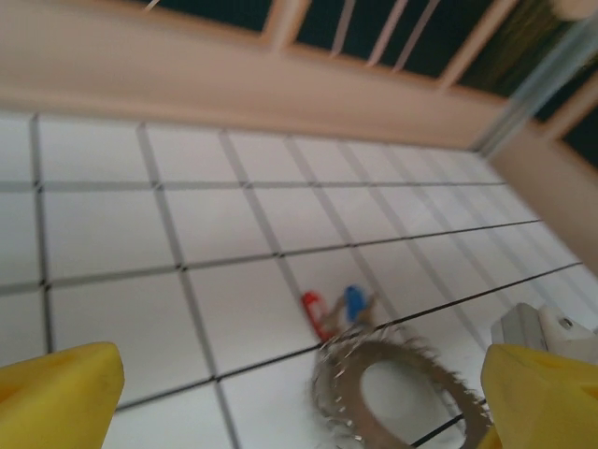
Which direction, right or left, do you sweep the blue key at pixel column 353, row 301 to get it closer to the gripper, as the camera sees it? Left.
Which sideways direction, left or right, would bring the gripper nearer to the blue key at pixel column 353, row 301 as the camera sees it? Right.
